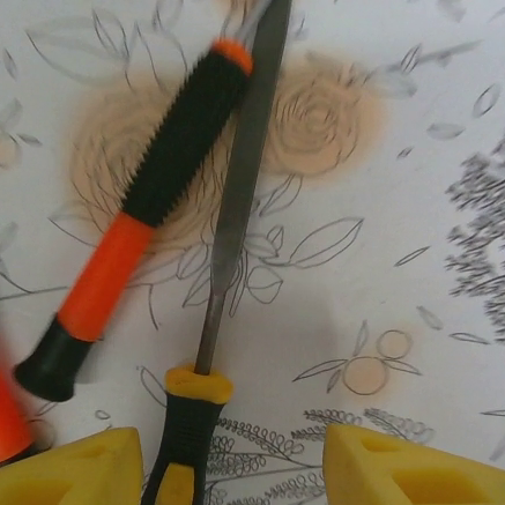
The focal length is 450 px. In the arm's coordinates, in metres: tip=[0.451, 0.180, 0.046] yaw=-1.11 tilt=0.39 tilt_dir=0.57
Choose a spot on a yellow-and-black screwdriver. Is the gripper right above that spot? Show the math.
Yellow-and-black screwdriver: pixel (184, 462)
Going straight down, the gripper lands at: (236, 405)
Error right in the image ≈ -0.013 m
Error up in the image ≈ -0.010 m
Image right, in the arm's axes = (cos(yaw), sin(yaw)) = (cos(-1.11), sin(-1.11)) = (0.445, -0.896)
Image up, in the arm's axes = (-sin(yaw), cos(yaw)) = (0.896, 0.445)
Move = error right × image right + error up × image up = -0.013 × (0.445, -0.896) + (-0.010) × (0.896, 0.445) = (-0.015, 0.007) m
Target = tip + move = (0.451, 0.180) + (-0.015, 0.007) = (0.436, 0.187) m
Length of the move = √((-0.015)² + 0.007²) = 0.017 m
Lined up (within 0.02 m)? 0.017 < 0.02, so yes
